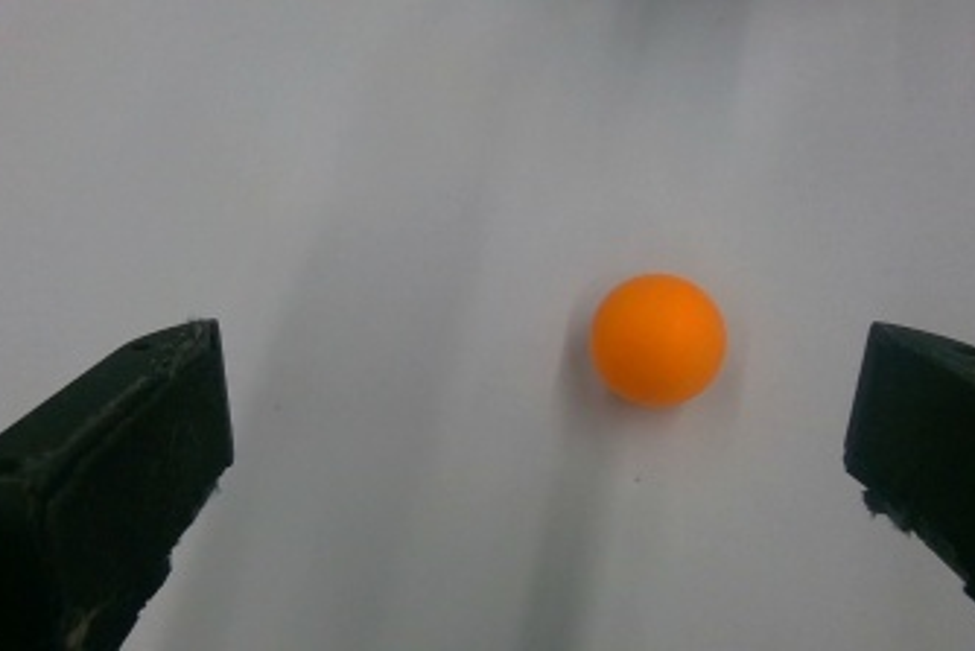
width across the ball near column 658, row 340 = 41 mm
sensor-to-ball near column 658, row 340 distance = 181 mm
